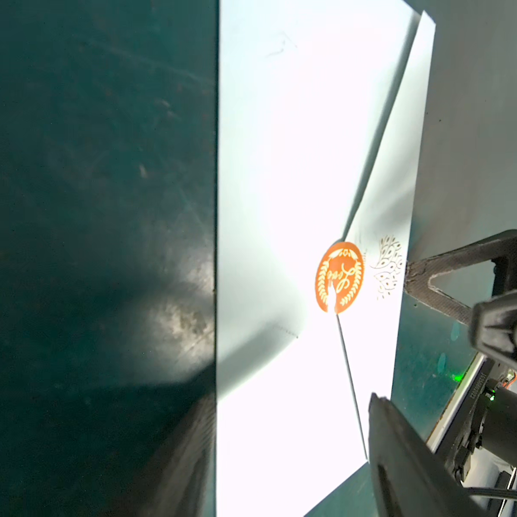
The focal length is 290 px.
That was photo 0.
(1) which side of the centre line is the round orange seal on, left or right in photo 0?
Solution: right
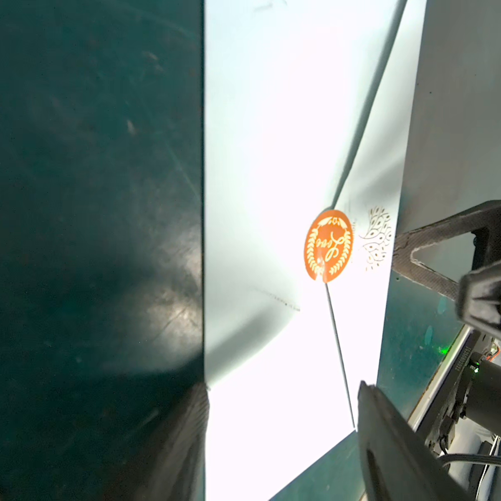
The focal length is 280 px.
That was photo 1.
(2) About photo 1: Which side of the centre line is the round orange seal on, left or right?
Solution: right
